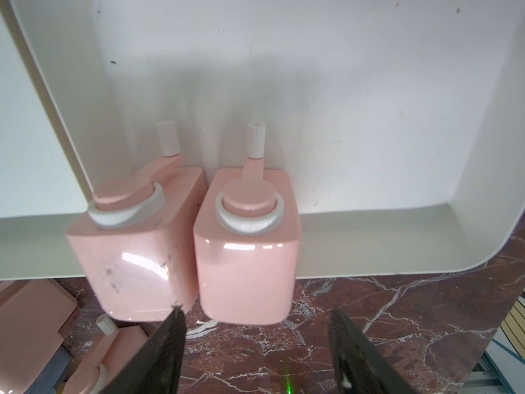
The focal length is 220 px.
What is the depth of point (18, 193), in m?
0.181
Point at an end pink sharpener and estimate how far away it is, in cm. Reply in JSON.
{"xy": [131, 240], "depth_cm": 10.3}
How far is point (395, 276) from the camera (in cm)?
22.8
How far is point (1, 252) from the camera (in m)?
0.183
